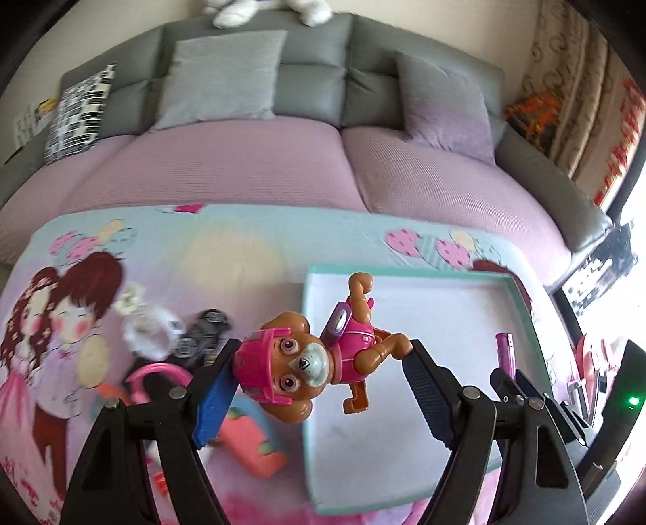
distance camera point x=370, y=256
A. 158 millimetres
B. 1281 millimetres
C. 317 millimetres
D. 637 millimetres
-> C
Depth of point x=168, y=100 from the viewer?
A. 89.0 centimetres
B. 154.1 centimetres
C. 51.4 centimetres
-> C
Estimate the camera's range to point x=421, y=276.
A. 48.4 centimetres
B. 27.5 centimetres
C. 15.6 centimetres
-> B
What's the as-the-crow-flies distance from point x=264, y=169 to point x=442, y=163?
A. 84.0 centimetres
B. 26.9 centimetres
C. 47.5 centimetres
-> C
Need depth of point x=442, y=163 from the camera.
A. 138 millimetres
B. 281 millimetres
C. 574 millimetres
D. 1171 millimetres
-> C
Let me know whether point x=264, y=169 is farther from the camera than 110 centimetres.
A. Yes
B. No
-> B
